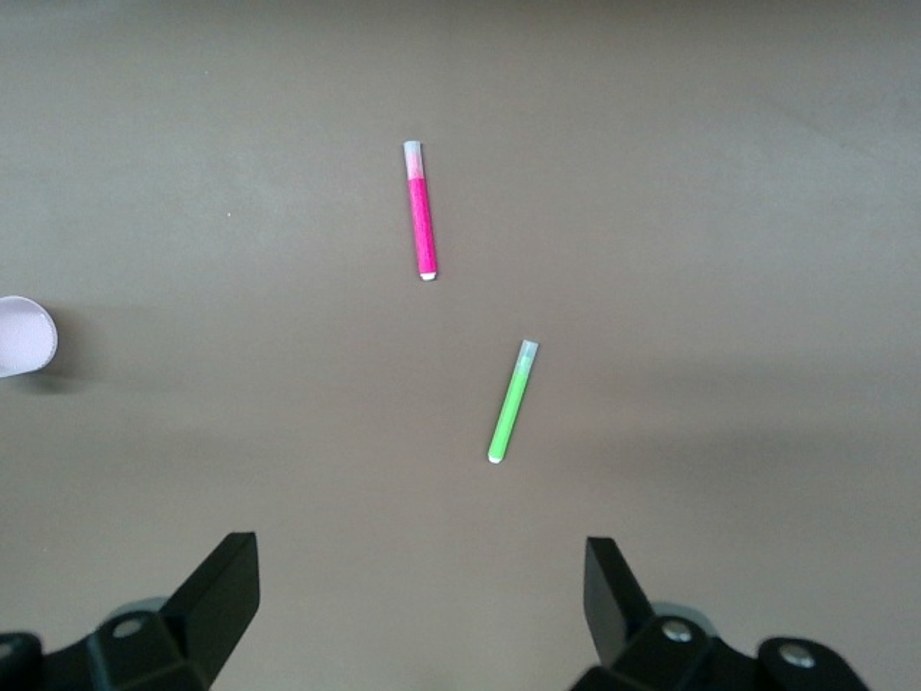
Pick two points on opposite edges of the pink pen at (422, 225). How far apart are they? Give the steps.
Actual size ≈ 13.3 cm
Edge pixels: (411, 141), (429, 279)
Size in the image = sqrt((429 - 411)^2 + (279 - 141)^2) = 139 px
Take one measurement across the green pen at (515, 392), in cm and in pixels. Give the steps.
Actual size ≈ 13.2 cm
Edge pixels: (493, 463), (531, 342)
Size in the image = sqrt((531 - 493)^2 + (463 - 342)^2) = 127 px
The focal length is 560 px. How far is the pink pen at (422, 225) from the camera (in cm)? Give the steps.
Distance = focal length * actual size / size in the image = 560 * 13.3 / 139 = 53.6 cm
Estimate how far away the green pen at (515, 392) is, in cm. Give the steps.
Distance = focal length * actual size / size in the image = 560 * 13.2 / 127 = 58.2 cm
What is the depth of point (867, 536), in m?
0.580
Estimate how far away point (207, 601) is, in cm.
12.0
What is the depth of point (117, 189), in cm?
56.0
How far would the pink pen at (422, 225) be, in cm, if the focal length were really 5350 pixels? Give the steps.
Distance = focal length * actual size / size in the image = 5350 * 13.3 / 139 = 511.9 cm
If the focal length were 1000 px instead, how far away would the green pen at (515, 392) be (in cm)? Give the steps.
Distance = focal length * actual size / size in the image = 1000 * 13.2 / 127 = 103.9 cm
